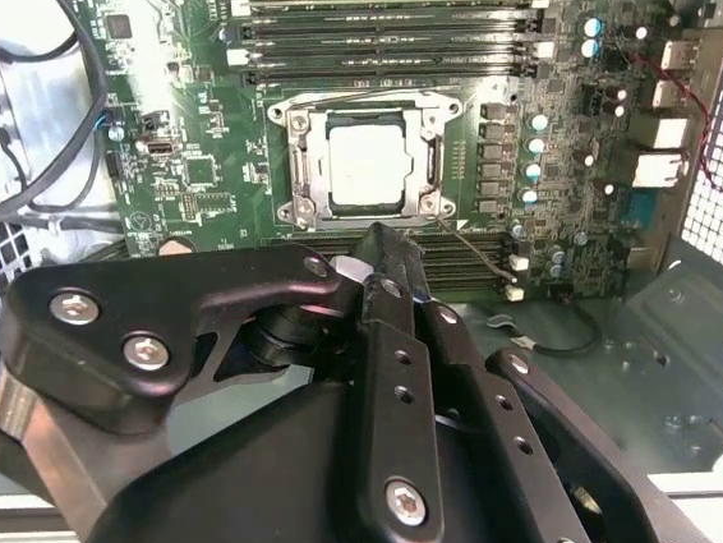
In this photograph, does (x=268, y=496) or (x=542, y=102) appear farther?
(x=542, y=102)

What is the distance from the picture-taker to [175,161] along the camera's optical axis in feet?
0.923

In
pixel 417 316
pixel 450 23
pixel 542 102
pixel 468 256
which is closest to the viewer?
pixel 417 316

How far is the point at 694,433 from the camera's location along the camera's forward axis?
208 millimetres

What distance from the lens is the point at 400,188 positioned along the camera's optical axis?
0.933 feet

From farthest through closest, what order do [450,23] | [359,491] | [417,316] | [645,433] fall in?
1. [450,23]
2. [645,433]
3. [417,316]
4. [359,491]

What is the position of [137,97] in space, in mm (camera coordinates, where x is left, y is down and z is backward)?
(119, -92, -266)

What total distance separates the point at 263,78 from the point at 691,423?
0.256 m

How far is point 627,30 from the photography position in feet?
0.850

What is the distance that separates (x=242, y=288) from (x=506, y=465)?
0.054m

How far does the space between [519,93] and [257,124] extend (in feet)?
0.465

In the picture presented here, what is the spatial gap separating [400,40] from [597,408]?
0.204m

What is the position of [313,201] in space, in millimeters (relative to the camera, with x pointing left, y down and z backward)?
(27, -40, -288)

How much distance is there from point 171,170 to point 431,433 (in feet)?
0.825

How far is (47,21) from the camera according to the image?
259 millimetres

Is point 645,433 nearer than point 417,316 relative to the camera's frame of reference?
No

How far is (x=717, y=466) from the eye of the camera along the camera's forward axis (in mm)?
188

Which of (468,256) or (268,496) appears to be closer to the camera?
(268,496)

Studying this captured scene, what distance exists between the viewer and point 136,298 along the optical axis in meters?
0.078

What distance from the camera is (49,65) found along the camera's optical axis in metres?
0.267

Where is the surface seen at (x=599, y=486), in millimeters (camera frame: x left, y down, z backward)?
(-45, 40, -95)

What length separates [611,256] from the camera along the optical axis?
0.315 m
